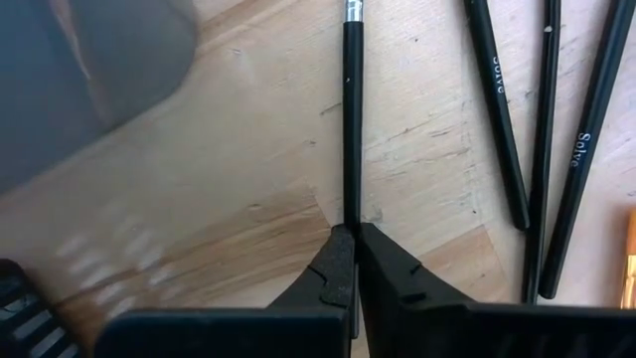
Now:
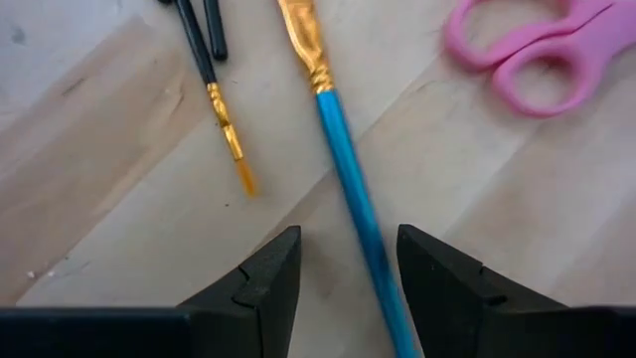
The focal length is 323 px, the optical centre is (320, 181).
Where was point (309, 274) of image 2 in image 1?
out of view
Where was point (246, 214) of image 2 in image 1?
out of view
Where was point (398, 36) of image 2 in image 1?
out of view
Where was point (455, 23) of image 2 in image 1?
out of view
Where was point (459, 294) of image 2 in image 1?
on the gripper
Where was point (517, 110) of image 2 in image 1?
out of view
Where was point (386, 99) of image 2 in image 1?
out of view
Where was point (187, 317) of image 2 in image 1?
on the gripper
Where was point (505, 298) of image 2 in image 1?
on the gripper
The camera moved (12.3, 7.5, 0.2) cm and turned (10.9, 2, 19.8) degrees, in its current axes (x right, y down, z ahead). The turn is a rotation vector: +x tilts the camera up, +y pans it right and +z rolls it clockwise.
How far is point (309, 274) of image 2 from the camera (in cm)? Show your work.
Same point in image 1: out of view, so can't triangulate
Depth ≈ 10.6 cm
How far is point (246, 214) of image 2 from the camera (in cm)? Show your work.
Same point in image 1: out of view, so can't triangulate
Depth ≈ 10.4 cm
